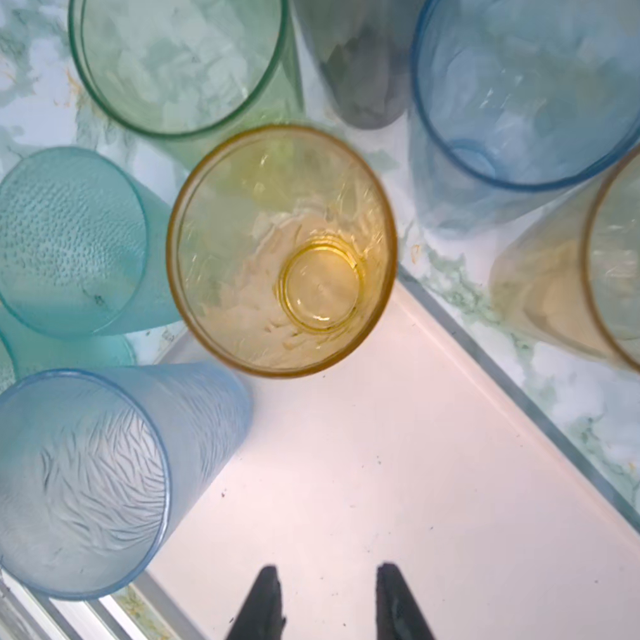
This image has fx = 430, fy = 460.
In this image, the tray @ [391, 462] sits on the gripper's right.
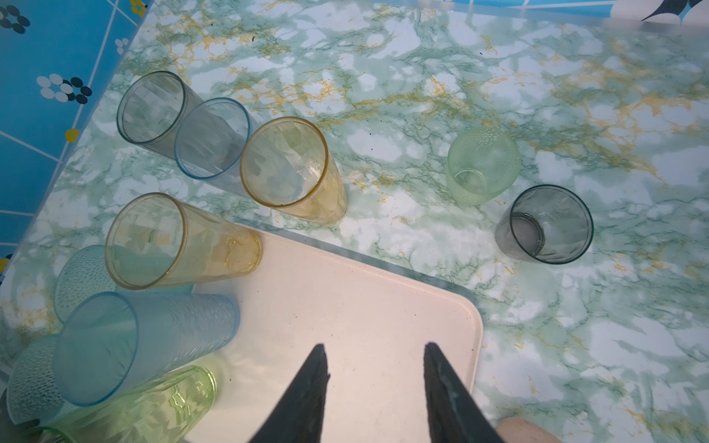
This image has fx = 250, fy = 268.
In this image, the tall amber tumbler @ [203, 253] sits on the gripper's left.
